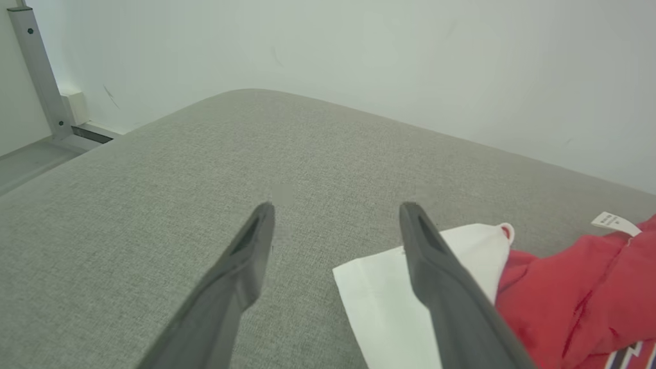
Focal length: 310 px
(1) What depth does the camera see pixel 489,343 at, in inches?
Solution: 2.3in, roughly.
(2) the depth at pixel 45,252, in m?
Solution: Roughly 0.208m from the viewpoint.
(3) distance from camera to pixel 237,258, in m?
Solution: That's 0.083m.
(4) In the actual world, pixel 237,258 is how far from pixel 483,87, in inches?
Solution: Around 23.5in.
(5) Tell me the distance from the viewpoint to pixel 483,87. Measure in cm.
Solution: Around 55.6cm.
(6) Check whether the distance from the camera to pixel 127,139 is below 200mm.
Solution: No.
